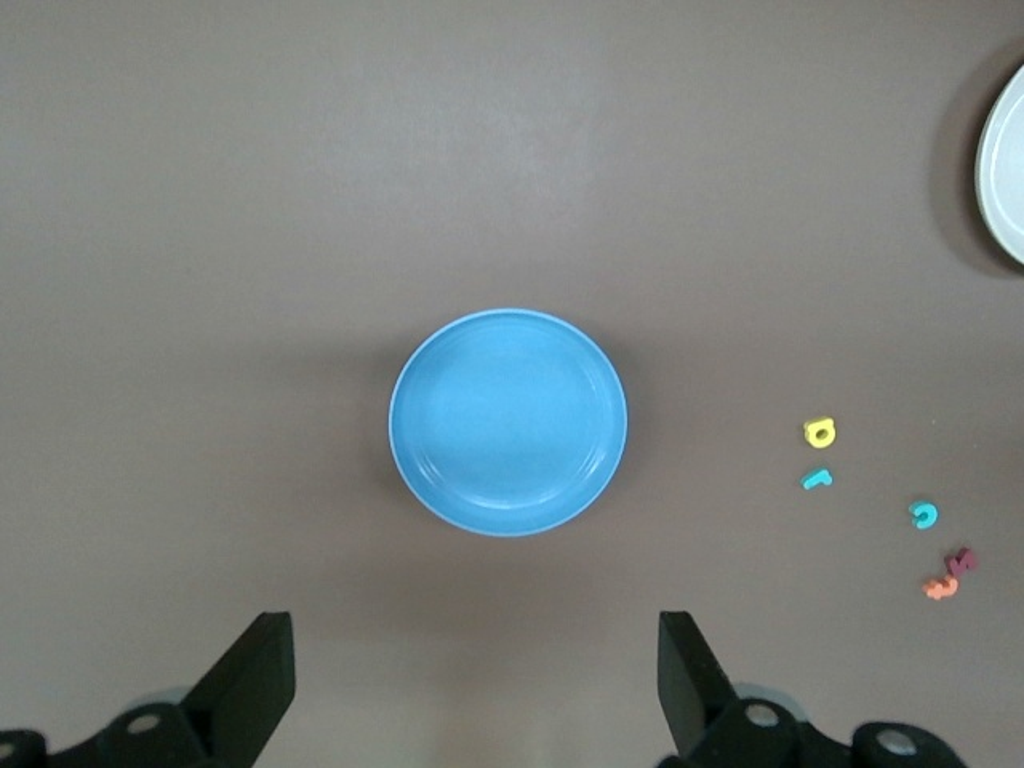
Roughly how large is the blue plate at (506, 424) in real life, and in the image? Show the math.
Actual size ≈ 19.8 cm
Opposite edges: (389, 422), (626, 422)
Size in pixels = 626 − 389 = 237 px
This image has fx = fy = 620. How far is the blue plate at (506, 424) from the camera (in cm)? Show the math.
Depth = focal length × actual size ÷ size in pixels = 620 × 19.8 ÷ 237 = 51.8 cm
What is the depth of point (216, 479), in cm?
53.8
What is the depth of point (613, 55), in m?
0.474
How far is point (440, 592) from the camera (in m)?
0.577
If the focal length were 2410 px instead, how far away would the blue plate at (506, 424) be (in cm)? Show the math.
Depth = focal length × actual size ÷ size in pixels = 2410 × 19.8 ÷ 237 = 201.3 cm
